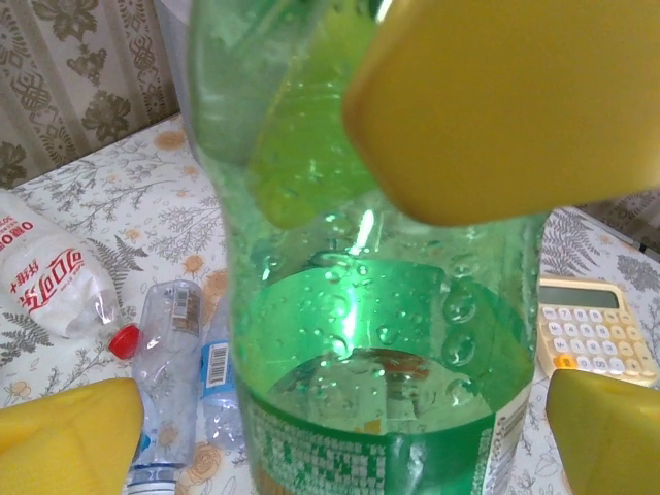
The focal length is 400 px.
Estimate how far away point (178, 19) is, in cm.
33.6
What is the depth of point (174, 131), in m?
0.56
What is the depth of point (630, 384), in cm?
8.0
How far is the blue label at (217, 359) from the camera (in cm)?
33.8
